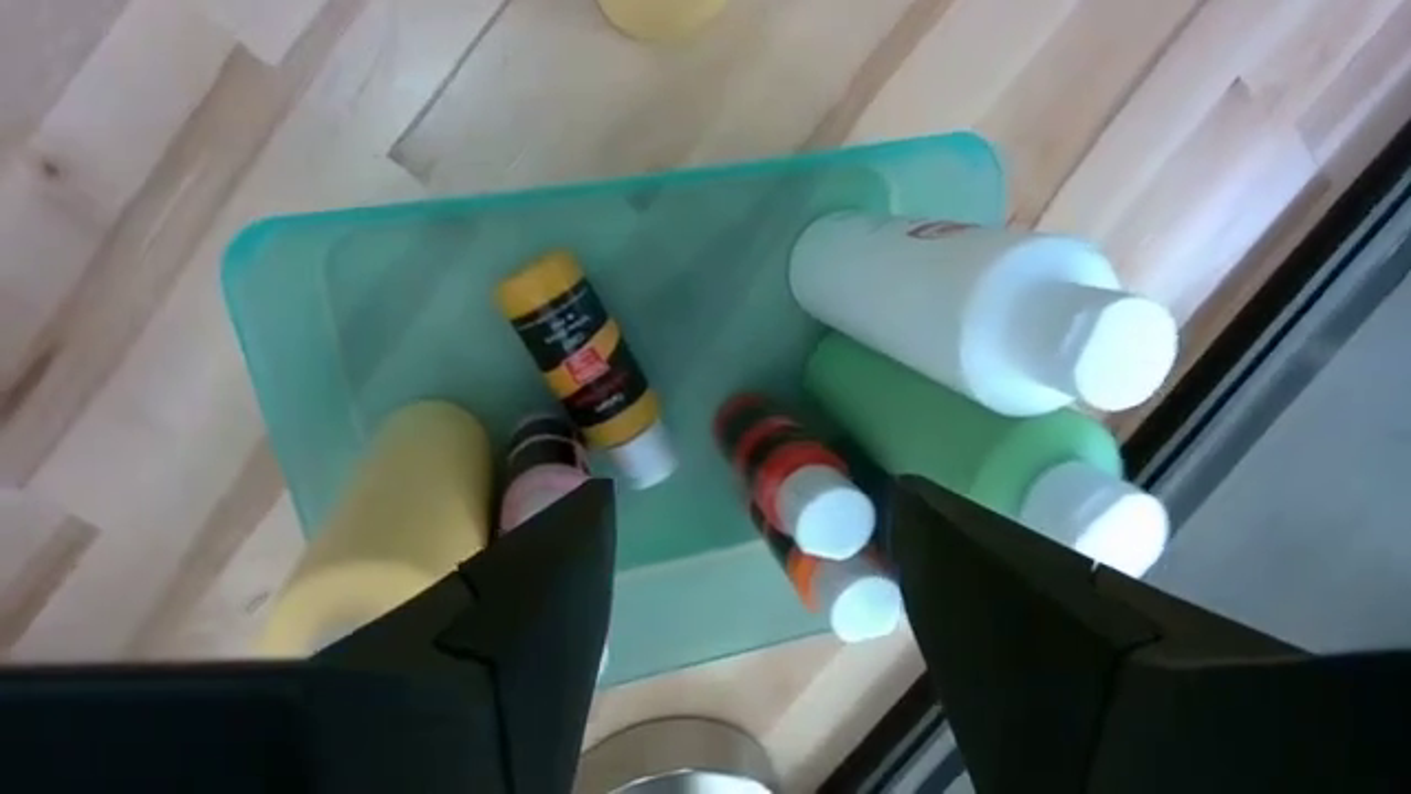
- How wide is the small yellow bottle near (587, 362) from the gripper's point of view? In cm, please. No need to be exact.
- It measures about 3 cm.
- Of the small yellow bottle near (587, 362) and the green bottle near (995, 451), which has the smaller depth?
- Closer: the green bottle
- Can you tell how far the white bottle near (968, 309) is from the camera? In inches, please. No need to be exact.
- It's 7 in away.
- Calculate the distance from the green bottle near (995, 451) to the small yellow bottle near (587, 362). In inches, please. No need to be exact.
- It comes to 6 in.
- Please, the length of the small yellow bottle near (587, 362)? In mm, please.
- I'd say 99 mm.
